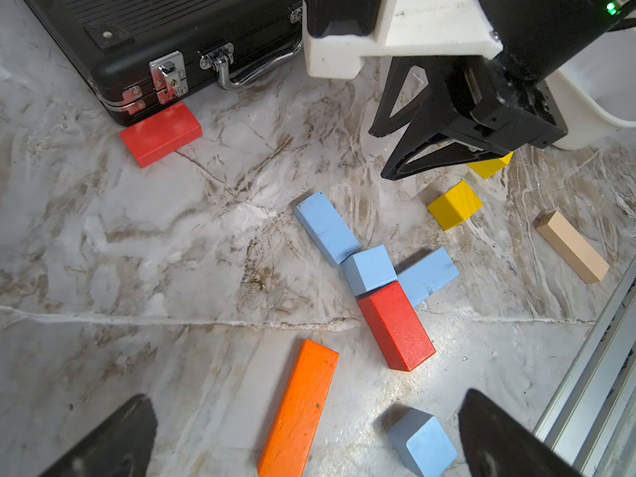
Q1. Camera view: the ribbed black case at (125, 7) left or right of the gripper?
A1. Left.

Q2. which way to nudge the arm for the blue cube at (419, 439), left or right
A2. Right.

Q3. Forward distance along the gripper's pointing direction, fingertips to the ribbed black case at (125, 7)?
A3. 22.1 cm.

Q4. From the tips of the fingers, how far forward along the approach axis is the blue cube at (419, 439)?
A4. 6.9 cm.

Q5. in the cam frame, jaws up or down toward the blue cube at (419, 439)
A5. Down.

